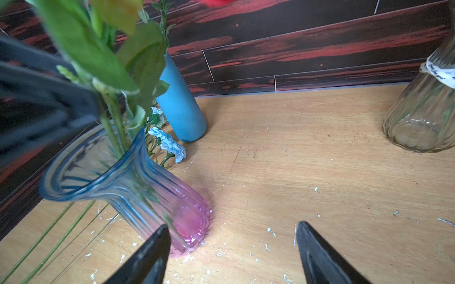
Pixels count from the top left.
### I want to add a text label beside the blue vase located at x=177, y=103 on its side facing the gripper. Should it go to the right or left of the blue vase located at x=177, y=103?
Right.

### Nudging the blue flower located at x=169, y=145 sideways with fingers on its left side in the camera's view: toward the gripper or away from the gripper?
Toward the gripper.

